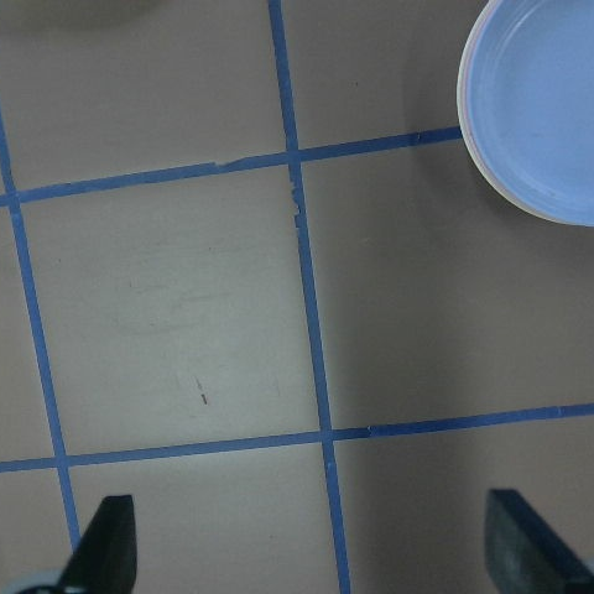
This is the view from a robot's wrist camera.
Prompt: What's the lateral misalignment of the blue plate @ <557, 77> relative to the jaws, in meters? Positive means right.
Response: 0.210

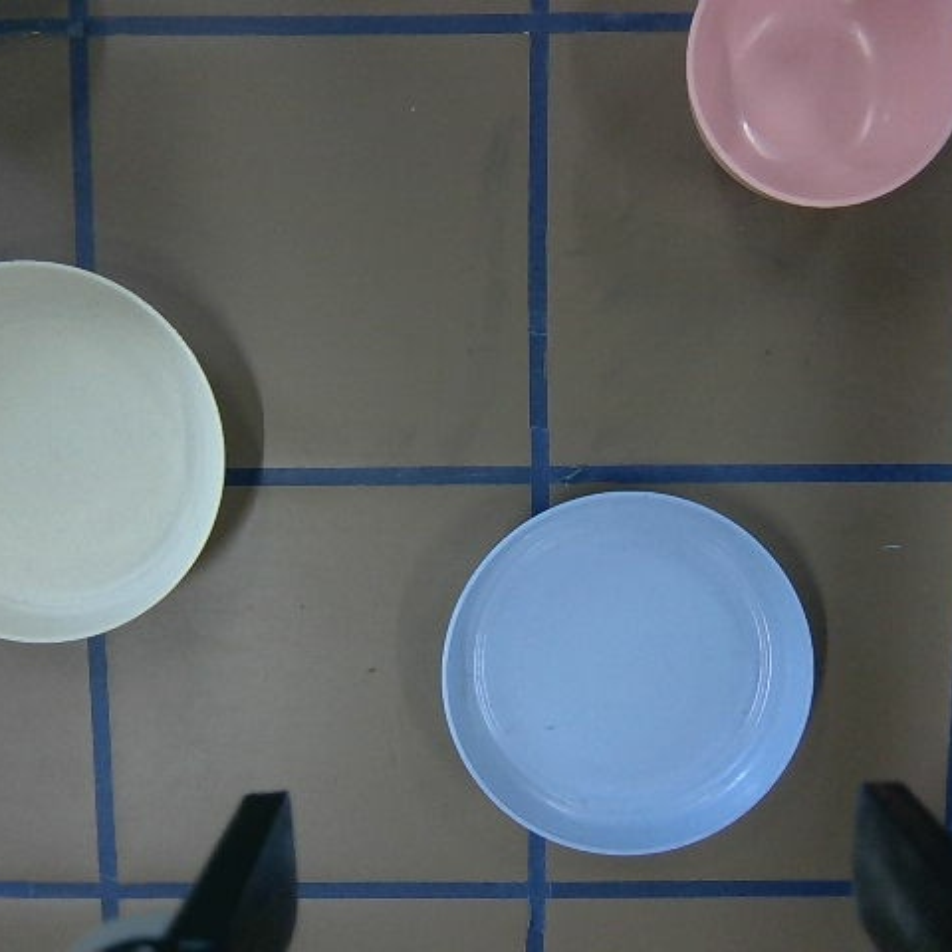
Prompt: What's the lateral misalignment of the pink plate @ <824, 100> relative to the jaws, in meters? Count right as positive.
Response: 0.157

